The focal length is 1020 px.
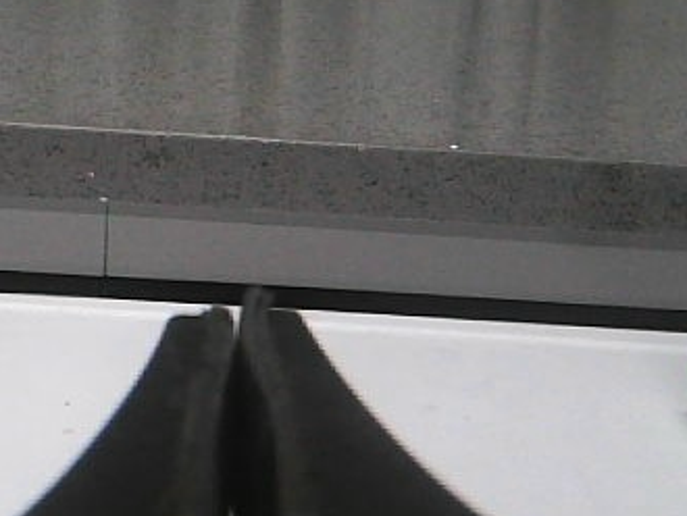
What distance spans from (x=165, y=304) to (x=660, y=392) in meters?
0.25

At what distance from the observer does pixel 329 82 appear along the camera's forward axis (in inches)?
23.94

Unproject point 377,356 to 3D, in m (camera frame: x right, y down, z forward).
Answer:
(0.016, 0.049, 0.522)

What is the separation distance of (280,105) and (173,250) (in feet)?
0.33

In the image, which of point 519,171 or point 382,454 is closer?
point 382,454

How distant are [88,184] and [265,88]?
13.0 cm

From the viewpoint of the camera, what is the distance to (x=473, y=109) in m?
0.58

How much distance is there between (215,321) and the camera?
120mm

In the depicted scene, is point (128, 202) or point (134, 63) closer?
point (128, 202)

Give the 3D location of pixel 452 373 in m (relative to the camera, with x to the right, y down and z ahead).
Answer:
(0.052, 0.055, 0.516)

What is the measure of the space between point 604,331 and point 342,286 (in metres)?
0.14

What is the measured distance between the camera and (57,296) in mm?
547

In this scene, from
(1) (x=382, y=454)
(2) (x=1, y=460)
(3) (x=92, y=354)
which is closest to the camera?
(1) (x=382, y=454)

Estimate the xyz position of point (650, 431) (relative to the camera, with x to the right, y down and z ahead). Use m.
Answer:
(0.136, 0.076, 0.490)

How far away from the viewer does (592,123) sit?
580mm

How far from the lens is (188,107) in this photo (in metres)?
0.54

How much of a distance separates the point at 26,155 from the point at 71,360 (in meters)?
0.11

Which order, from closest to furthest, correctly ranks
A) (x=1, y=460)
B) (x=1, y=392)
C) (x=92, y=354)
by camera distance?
1. (x=1, y=460)
2. (x=1, y=392)
3. (x=92, y=354)

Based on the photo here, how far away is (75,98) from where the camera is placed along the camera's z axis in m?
0.54

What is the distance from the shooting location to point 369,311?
1.873 feet

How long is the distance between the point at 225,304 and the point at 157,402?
46.9 centimetres

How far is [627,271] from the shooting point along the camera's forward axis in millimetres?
555

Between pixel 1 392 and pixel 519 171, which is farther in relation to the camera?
pixel 519 171
